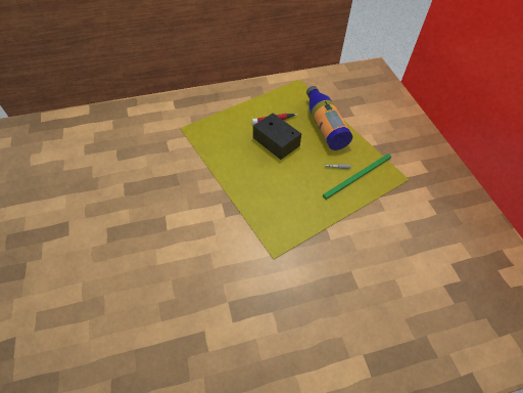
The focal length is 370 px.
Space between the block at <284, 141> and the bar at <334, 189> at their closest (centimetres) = 13.2
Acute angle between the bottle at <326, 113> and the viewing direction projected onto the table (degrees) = 17
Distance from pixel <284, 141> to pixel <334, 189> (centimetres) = 15.3
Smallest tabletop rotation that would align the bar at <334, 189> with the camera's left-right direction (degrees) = 36
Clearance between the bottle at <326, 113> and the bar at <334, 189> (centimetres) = 7.0
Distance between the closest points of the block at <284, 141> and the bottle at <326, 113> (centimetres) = 5.3
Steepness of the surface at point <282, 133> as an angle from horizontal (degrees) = 0
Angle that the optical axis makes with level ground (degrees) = 55
